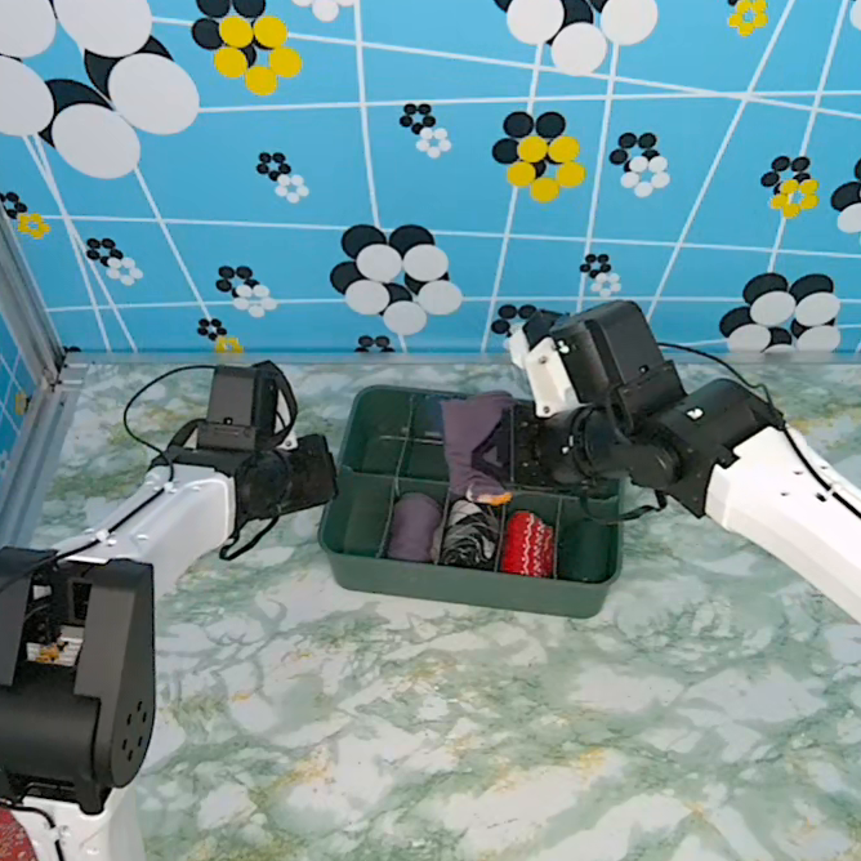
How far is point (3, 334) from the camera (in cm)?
116.6
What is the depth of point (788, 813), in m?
0.865
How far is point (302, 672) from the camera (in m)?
0.959
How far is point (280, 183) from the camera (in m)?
1.074
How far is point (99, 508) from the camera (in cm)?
108.3
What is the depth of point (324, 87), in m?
0.985
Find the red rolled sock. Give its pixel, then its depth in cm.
(527, 543), 98.1 cm
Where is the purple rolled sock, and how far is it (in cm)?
(416, 520), 99.6 cm
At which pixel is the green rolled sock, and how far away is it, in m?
(588, 548), 0.979 m
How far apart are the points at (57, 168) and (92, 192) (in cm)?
4.3
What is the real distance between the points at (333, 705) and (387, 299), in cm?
52.2
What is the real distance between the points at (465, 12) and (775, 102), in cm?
34.0
